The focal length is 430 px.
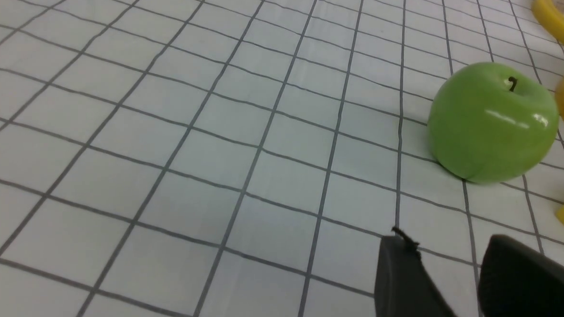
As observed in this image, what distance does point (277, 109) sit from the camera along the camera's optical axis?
31.8cm

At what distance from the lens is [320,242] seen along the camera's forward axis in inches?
9.70

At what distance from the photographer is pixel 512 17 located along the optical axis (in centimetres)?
53.1

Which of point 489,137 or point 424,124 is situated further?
point 424,124

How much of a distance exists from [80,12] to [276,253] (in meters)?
0.256

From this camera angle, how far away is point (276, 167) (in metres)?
0.279

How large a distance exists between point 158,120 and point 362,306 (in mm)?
170

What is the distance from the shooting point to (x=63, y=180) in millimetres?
238

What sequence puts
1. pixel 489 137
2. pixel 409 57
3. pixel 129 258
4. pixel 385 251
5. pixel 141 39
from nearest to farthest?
pixel 385 251
pixel 129 258
pixel 489 137
pixel 141 39
pixel 409 57

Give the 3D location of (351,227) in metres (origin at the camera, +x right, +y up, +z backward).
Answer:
(0.041, -0.041, -0.258)

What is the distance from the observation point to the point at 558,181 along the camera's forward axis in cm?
33.0

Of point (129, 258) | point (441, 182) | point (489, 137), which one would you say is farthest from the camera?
point (441, 182)

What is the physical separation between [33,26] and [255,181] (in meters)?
0.211

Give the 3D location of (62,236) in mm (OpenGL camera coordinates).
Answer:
(-110, -39, -216)

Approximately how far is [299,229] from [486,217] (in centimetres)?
13.0

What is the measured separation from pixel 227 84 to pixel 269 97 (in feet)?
0.108

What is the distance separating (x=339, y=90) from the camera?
35.1 centimetres

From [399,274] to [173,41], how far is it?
0.300 metres

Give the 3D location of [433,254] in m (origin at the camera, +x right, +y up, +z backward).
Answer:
(0.090, -0.057, -0.258)

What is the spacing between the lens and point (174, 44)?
1.128 feet

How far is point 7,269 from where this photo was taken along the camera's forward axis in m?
0.199

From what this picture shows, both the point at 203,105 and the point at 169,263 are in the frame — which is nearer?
the point at 169,263

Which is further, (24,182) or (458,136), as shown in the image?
(458,136)
